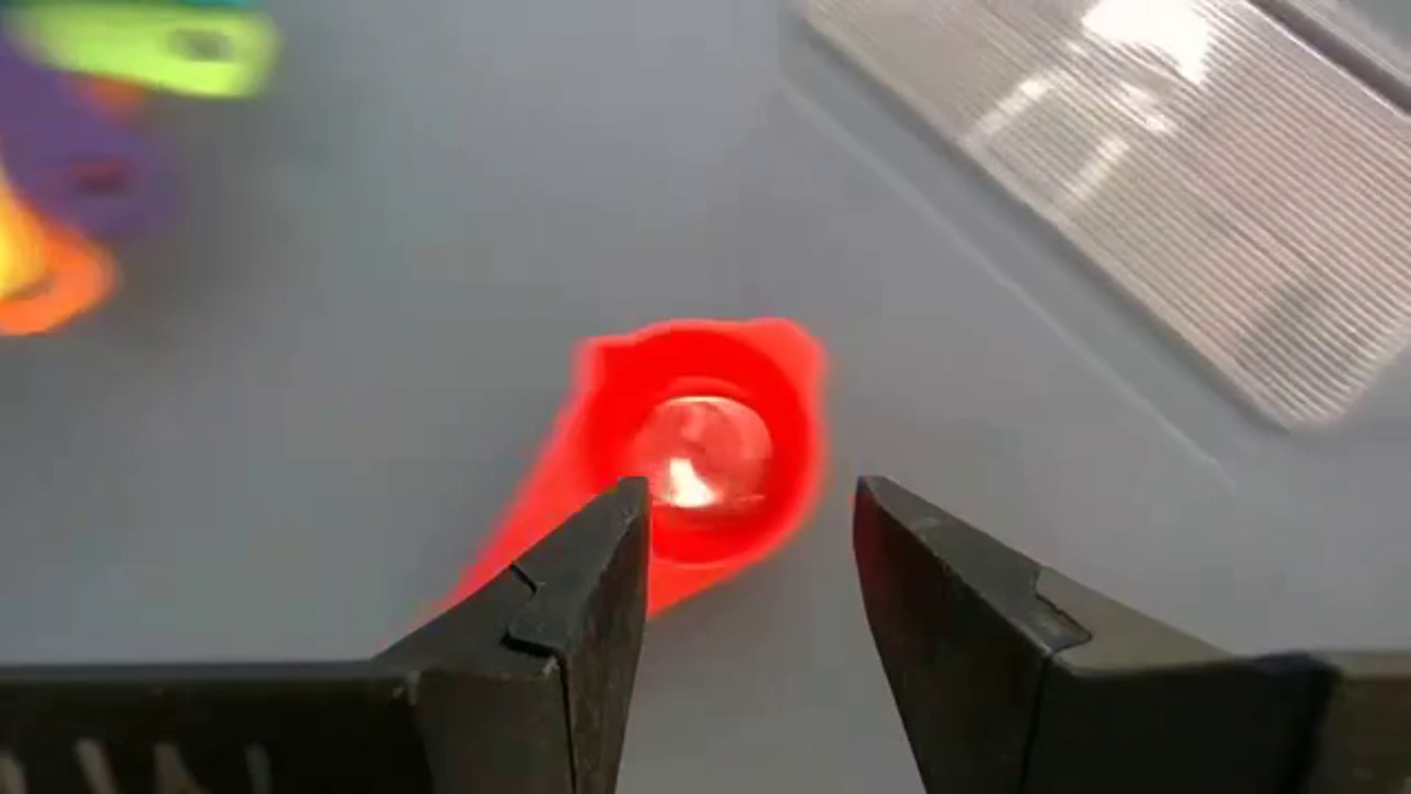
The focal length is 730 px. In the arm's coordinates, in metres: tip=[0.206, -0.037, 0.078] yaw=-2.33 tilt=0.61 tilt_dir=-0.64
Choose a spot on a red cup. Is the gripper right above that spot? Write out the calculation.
Red cup: at (695, 451)
Going straight down, the gripper lands at: (769, 544)
Error right in the picture ≈ -0.017 m
Error up in the picture ≈ 0.022 m
Picture right, in the arm's axes = (cos(yaw), sin(yaw)) = (cos(-2.33), sin(-2.33)) = (-0.688, -0.725)
Picture up, in the arm's axes = (-sin(yaw), cos(yaw)) = (0.725, -0.688)
Move = error right × picture right + error up × picture up = -0.017 × (-0.688, -0.725) + 0.022 × (0.725, -0.688) = (0.028, -0.003) m
New position = tip + move = (0.206, -0.037) + (0.028, -0.003) = (0.234, -0.040) m
Distance to move = √(0.028² + (-0.003)²) = 0.028 m
Lined up (within 0.02 m)? 0.028 ≥ 0.02, so no
